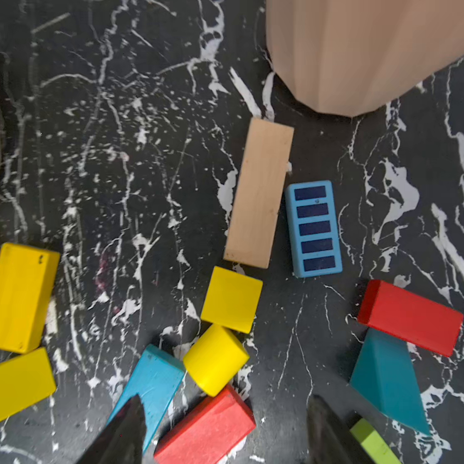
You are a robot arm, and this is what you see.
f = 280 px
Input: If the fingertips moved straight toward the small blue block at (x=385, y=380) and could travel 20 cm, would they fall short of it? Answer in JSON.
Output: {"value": false}
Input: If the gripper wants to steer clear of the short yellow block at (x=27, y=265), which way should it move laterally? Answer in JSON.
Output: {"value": "right"}
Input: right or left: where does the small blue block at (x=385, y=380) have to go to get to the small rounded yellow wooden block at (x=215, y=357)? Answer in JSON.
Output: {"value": "left"}
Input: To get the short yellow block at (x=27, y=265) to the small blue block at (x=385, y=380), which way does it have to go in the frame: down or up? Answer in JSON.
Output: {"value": "down"}
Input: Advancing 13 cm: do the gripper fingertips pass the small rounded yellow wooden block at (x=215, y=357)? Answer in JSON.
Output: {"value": true}
